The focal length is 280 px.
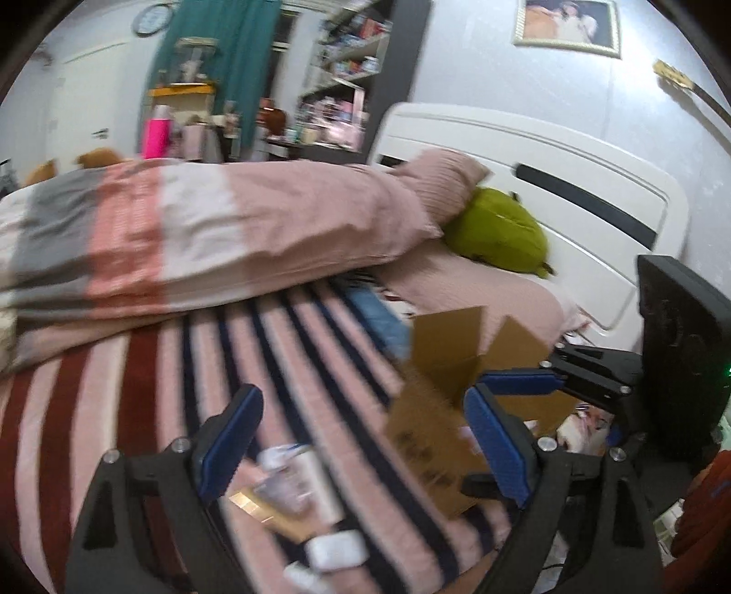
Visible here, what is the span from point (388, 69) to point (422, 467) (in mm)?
1727

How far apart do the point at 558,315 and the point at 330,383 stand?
21.21 inches

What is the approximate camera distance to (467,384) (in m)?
0.386

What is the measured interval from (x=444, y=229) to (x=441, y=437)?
67.1 cm

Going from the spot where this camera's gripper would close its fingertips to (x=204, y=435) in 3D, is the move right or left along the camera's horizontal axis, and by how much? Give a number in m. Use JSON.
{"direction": "left", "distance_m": 0.052}

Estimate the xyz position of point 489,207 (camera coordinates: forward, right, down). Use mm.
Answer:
(690, 349, -284)

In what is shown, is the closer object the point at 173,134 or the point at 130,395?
the point at 130,395

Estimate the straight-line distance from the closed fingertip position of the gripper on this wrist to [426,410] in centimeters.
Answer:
15.1

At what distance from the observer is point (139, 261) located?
369 millimetres

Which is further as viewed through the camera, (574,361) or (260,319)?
(260,319)

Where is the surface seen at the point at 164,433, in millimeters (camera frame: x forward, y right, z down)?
(259, -250, 156)

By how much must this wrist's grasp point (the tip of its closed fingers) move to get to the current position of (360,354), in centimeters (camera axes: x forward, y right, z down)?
(34.9, -0.7, 4.3)

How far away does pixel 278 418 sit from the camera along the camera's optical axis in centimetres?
33.6

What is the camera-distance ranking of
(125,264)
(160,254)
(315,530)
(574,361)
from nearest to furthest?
(574,361) < (315,530) < (125,264) < (160,254)

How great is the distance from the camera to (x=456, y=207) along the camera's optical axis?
2.202ft

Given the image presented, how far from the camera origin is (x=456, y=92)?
1023mm

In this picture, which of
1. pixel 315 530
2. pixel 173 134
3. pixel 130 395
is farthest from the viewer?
pixel 173 134

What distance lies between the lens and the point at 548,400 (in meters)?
0.266

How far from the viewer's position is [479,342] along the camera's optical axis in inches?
13.89

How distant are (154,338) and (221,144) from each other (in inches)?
68.39

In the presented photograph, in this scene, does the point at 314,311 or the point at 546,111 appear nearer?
the point at 314,311

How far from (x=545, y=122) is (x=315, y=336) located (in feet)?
3.168

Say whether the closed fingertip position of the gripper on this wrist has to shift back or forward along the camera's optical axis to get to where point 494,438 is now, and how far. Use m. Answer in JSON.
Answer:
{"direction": "back", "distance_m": 0.046}

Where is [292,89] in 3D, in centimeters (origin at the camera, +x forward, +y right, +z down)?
(211.2, -72.2, -221.0)

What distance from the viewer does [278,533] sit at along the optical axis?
209 millimetres

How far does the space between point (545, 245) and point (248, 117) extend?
2.651m

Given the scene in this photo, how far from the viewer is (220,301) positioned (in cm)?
47.0
